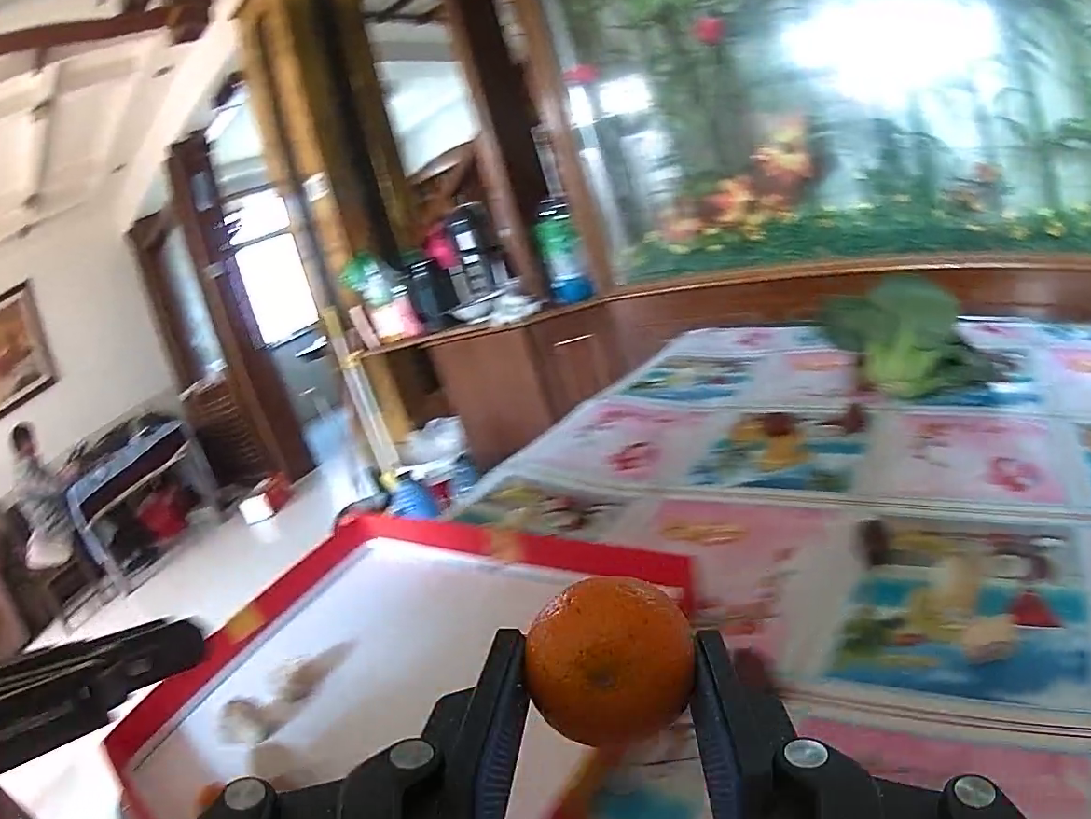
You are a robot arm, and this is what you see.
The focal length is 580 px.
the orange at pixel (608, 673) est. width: 3.2cm
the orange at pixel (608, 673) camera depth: 10.2cm
